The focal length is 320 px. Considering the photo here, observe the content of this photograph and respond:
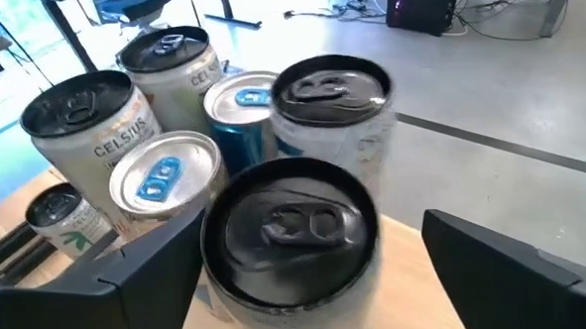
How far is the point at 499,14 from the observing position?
252.7 centimetres

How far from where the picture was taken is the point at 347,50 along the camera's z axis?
242.7 cm

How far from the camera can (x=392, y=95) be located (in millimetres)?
134

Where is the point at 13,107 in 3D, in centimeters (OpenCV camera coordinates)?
(-206.1, -41.9, 234.4)

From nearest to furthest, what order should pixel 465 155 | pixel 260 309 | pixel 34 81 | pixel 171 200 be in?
pixel 260 309
pixel 171 200
pixel 465 155
pixel 34 81

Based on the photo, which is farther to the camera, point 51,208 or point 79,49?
point 79,49

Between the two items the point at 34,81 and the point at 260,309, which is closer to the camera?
the point at 260,309

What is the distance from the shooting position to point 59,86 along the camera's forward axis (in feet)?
0.557

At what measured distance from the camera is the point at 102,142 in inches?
5.95

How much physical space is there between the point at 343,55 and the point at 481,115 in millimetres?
1920

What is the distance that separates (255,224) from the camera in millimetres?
96

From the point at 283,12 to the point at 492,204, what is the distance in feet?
8.189

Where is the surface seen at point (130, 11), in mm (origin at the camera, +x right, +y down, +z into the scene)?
(-1170, -1101, 2295)

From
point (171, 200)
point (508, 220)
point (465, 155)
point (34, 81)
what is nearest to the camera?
point (171, 200)

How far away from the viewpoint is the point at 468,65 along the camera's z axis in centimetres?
210.8

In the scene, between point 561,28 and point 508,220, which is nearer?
point 508,220

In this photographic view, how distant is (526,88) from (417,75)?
0.614m

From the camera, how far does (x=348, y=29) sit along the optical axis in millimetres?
2664

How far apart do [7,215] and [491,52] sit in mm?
2616

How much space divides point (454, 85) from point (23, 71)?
10.897 feet

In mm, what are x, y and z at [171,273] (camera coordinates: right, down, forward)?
(-30, 27, 78)

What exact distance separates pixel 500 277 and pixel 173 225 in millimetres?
82

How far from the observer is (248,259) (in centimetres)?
8.9
